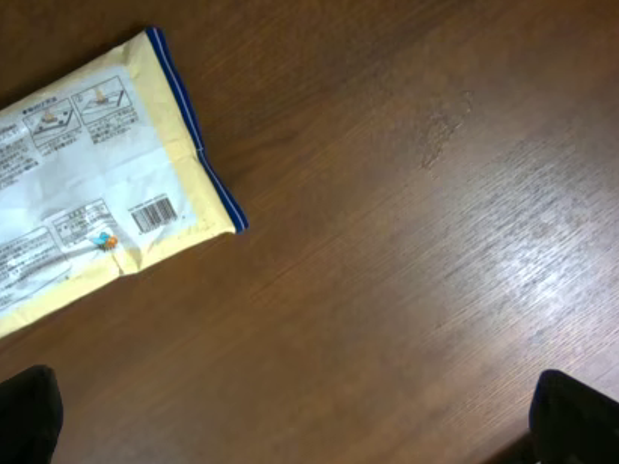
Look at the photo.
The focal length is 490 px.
How far is the point at (x=592, y=36) from where the picture was taken? Answer: 33.7 cm.
does the point at (x=297, y=95) sit further than 70 cm away from the lens Answer: Nope.
The point at (x=345, y=451) closer than 70 cm to the lens? Answer: Yep.
